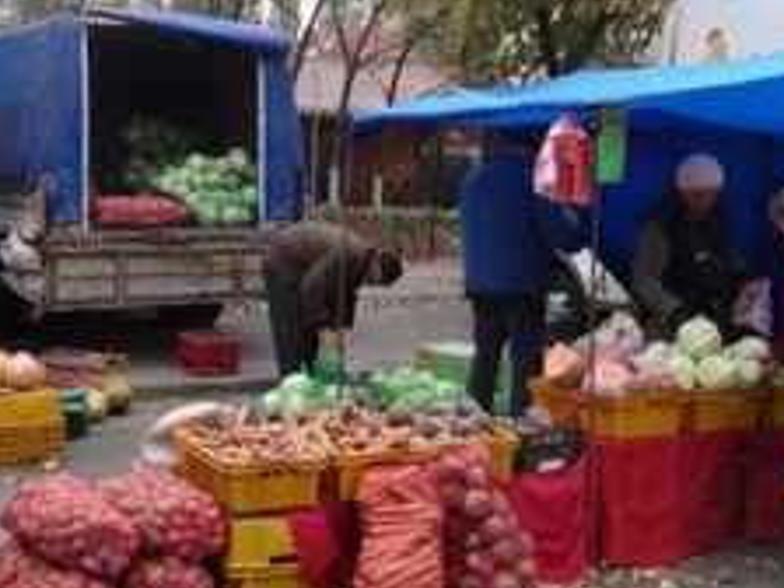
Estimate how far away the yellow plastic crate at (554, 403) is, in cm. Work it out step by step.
Edge pixels: (531, 406), (585, 406)
Real size ≈ 25.8 cm
Apparent size = 585 - 531 = 54 px
Focal length ≈ 1270 px
Distance from the camera = focal length × real size / apparent size = 1270 × 25.8 / 54 = 606.8 cm
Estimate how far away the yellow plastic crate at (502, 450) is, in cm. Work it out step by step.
Edge pixels: (507, 425), (502, 483)
Real size ≈ 25.1 cm
Apparent size = √((507 - 502)² + (483 - 425)²) = 58 px
Distance from the camera = focal length × real size / apparent size = 1270 × 25.1 / 58 = 549.6 cm
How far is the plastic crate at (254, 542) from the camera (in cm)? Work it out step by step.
Edge pixels: (223, 549), (296, 549)
Real size ≈ 29.0 cm
Apparent size = 296 - 223 = 73 px
Distance from the camera = focal length × real size / apparent size = 1270 × 29.0 / 73 = 504.5 cm
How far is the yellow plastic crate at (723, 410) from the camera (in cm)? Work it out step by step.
Edge pixels: (682, 412), (760, 408)
Real size ≈ 36.9 cm
Apparent size = √((760 - 682)² + (412 - 408)²) = 78 px
Distance from the camera = focal length × real size / apparent size = 1270 × 36.9 / 78 = 600.8 cm
